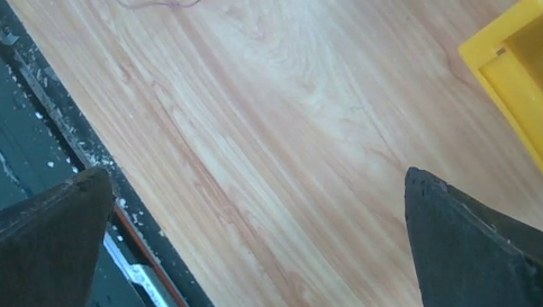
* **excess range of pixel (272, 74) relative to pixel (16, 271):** 0.231 m
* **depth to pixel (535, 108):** 0.232 m
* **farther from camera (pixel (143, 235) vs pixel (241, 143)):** pixel (143, 235)
